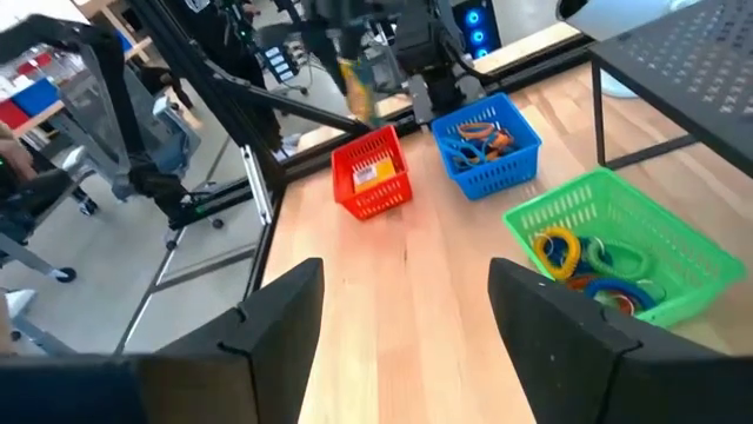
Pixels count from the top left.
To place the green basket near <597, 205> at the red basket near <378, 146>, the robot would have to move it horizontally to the left in the image.
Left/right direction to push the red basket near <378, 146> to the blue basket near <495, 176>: right.
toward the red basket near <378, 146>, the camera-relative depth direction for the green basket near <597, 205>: farther
